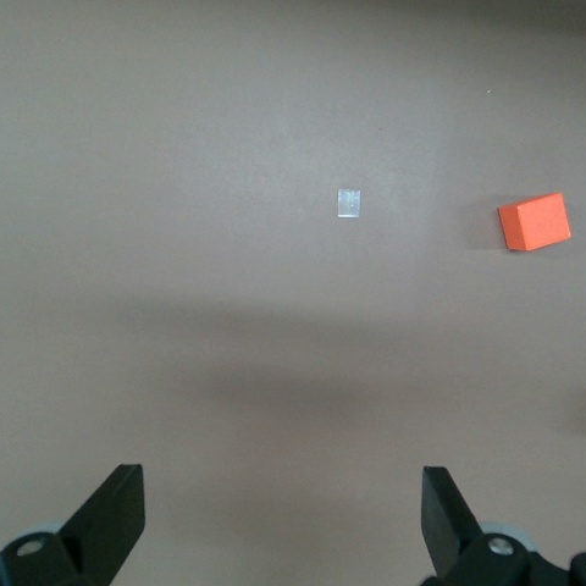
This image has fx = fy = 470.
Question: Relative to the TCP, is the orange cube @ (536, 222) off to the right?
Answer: yes

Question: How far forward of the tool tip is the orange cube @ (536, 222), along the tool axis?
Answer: 33.3 centimetres

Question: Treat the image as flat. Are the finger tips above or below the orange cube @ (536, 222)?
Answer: below

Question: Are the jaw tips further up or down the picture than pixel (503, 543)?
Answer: up

